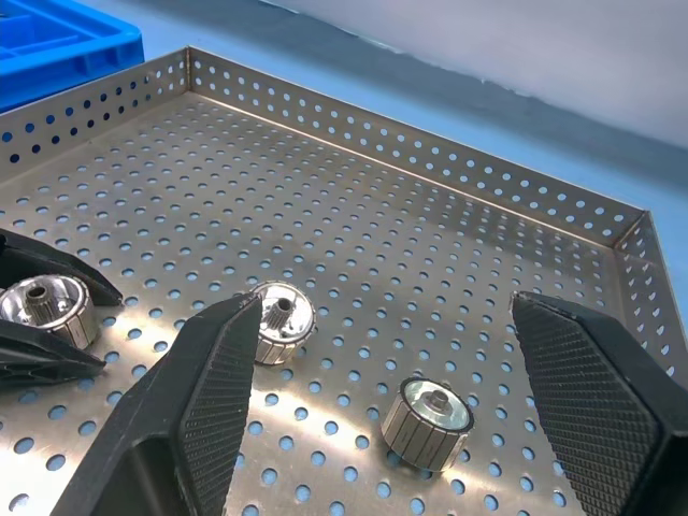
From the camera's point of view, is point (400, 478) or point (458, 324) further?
point (458, 324)

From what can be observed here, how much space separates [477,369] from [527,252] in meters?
0.126

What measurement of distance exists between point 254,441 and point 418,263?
16.0 cm

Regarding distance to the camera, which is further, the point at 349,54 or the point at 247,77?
the point at 349,54

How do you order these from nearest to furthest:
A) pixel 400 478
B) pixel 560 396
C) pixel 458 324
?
pixel 560 396, pixel 400 478, pixel 458 324

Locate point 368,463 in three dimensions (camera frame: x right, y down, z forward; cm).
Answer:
(1.4, 9.4, 19.4)

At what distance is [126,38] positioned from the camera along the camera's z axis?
325 millimetres

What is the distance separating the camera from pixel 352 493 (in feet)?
0.602

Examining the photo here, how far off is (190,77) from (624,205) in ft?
1.253

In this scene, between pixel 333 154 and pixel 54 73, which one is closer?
pixel 54 73

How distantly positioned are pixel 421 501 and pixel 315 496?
48 mm

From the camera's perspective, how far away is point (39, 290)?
187 millimetres

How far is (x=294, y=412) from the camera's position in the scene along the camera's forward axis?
20.4 centimetres

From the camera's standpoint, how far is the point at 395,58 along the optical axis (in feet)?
1.868

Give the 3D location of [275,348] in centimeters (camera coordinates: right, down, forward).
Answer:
(-3.0, 4.3, 20.7)

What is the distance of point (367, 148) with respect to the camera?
37.1 cm

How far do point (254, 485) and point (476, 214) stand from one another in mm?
263

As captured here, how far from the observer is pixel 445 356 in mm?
245

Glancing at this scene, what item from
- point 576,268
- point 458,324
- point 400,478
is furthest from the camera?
point 576,268

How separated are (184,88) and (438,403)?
35.2 cm

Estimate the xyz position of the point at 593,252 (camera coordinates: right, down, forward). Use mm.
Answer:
(207, -6, 340)

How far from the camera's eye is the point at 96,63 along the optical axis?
313mm

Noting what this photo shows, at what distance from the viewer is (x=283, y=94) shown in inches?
14.37
